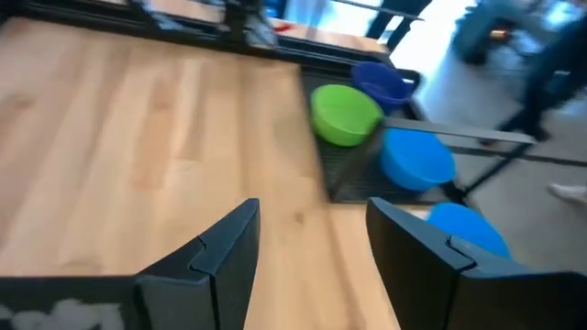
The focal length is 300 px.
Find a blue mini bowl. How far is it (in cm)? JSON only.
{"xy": [378, 81], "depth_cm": 62.0}
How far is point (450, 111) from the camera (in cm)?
240.1
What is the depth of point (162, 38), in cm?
55.4
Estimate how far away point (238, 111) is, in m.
0.493
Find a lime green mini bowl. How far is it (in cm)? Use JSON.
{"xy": [347, 114], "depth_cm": 53.7}
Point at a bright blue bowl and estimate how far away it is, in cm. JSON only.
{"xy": [416, 157], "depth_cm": 51.8}
